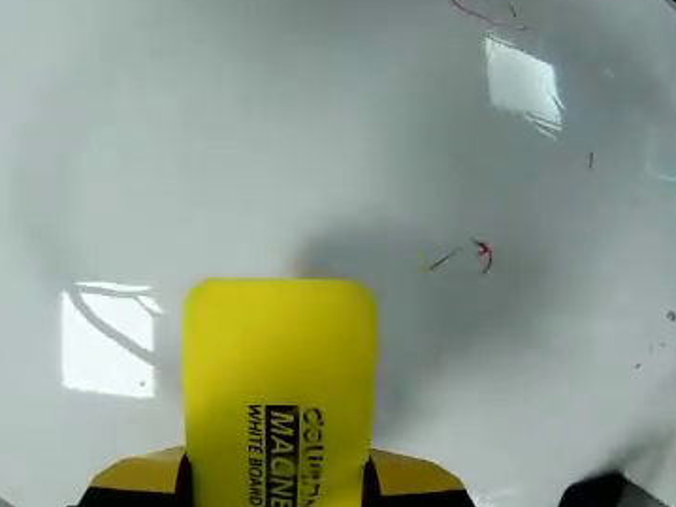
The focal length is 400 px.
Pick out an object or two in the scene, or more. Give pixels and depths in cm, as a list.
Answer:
- short stroke [441, 262]: 19.3 cm

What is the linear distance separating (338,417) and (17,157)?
0.679 ft

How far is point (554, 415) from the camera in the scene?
0.205 m

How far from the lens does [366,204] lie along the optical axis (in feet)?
0.614

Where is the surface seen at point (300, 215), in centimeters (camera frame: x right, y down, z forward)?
(-1.7, -1.7, 18.2)

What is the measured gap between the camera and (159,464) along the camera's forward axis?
0.251 ft

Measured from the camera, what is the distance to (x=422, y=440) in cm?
19.1

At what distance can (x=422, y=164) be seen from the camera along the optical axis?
0.192 m

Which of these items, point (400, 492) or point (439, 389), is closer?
point (400, 492)

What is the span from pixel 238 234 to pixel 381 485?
0.129 m

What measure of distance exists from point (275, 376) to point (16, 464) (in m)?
0.211

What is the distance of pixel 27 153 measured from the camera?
160 mm

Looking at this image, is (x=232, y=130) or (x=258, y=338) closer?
(x=258, y=338)

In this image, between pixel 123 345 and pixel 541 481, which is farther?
pixel 541 481

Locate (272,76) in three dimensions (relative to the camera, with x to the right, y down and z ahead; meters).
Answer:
(-0.030, -0.088, 0.181)

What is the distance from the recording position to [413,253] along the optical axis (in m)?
0.190

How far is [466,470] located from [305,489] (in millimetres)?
153

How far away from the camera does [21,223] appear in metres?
0.159
